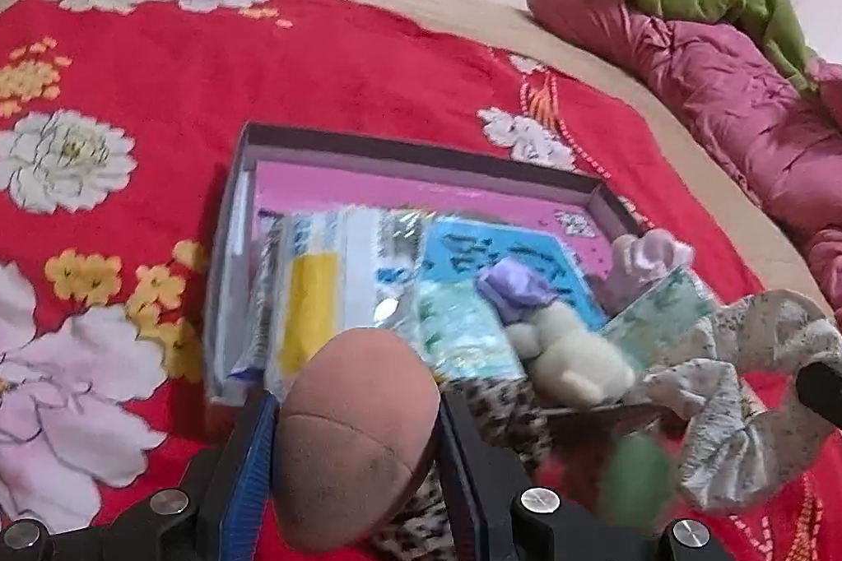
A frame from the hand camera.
toward the egg-shaped brown sponge, the camera-relative depth direction for the box at (284, 168): closer
The egg-shaped brown sponge is the target; the vertical direction the box at (284, 168) needs to travel in the image is down.
